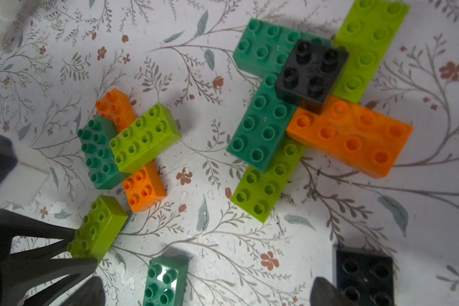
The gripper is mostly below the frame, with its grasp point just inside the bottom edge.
Moving straight along its axis, the tool tip reaches the level of the black square at pixel <306, 79> after eighty-three millimetres.
Laterally, the lime green brick at pixel <152, 134> lies away from the gripper tips by fifty-four millimetres left.
The lateral shift required before the jaws line up with the lime-green oblong studded plastic brick at pixel <260, 188> is forty millimetres right.
Relative to my fingers, the black square at pixel <306, 79> is on my right.
To aim directly at the orange brick at pixel <352, 134>, the end effector must shift, in its own camera frame, up.
The depth of the lime green brick at pixel <152, 134> is two hundred six millimetres.
Measured left/right from the fingertips, the orange brick at pixel <352, 134> sits eighty-nine millimetres right.
In the pointing direction, the distance still to close between the jaws and the lime-green oblong studded plastic brick at pixel <260, 188> is eighty-seven millimetres.
